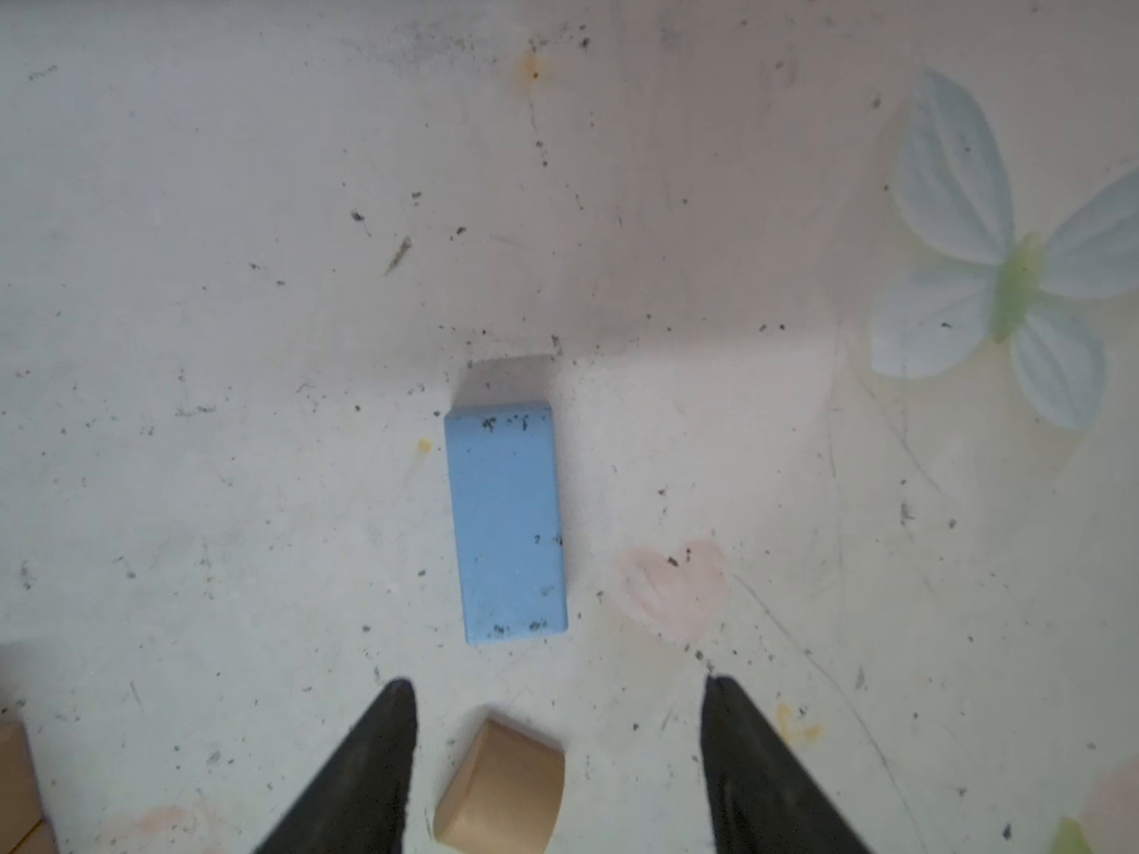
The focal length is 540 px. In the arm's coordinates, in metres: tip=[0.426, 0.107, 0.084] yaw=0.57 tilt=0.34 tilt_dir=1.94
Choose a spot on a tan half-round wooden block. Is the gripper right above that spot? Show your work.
Tan half-round wooden block: pixel (498, 812)
Spot straight below the gripper: (540, 570)
Offset right in the image ≈ -0.012 m
Offset up in the image ≈ -0.067 m
Image right, in the arm's axes = (cos(yaw), sin(yaw)) = (cos(0.57), sin(0.57)) = (0.842, 0.540)
Image up, in the arm's axes = (-sin(yaw), cos(yaw)) = (-0.540, 0.842)
Move = offset right × image right + offset up × image up = -0.012 × (0.842, 0.540) + (-0.067) × (-0.540, 0.842) = (0.026, -0.063) m
Goal = tip + move = (0.426, 0.107) + (0.026, -0.063) = (0.452, 0.044) m
Length of the move = √(0.026² + (-0.063)²) = 0.068 m
Lined up (within 0.02 m)? 0.068 ≥ 0.02, so no
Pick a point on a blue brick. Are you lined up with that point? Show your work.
Blue brick: pixel (503, 481)
Spot straight below the gripper: (540, 570)
Offset right in the image ≈ -0.009 m
Offset up in the image ≈ 0.023 m
Image right, in the arm's axes = (cos(yaw), sin(yaw)) = (cos(0.57), sin(0.57)) = (0.842, 0.540)
Image up, in the arm's axes = (-sin(yaw), cos(yaw)) = (-0.540, 0.842)
Move = offset right × image right + offset up × image up = -0.009 × (0.842, 0.540) + 0.023 × (-0.540, 0.842) = (-0.020, 0.015) m
Goal = tip + move = (0.426, 0.107) + (-0.020, 0.015) = (0.406, 0.122) m
Length of the move = √((-0.020)² + 0.015²) = 0.025 m
Lined up (within 0.02 m)? 0.025 ≥ 0.02, so no
